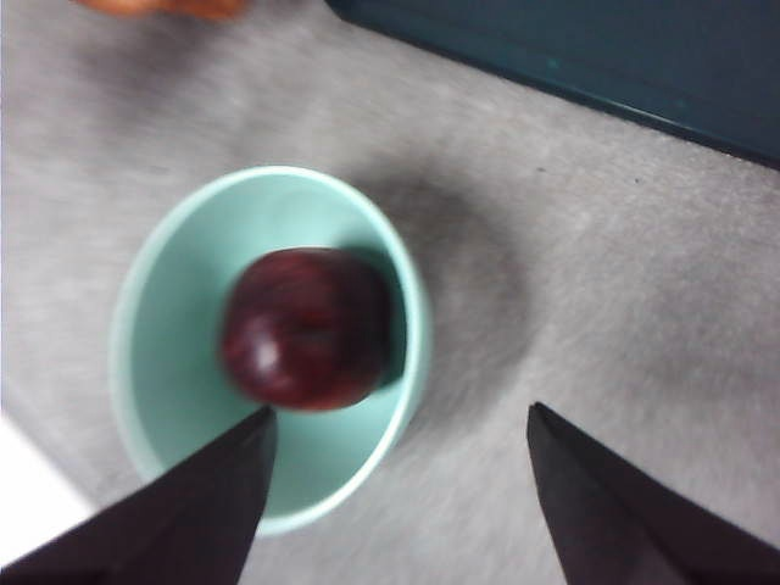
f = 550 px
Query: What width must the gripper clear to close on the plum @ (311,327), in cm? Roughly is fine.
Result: 6 centimeters
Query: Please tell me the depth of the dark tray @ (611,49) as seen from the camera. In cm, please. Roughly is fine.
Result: 20 centimeters
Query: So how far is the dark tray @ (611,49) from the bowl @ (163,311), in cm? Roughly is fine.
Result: 19 centimeters
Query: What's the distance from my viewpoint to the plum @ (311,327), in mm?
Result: 172 millimeters
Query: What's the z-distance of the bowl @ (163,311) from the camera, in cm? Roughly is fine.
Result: 20 centimeters
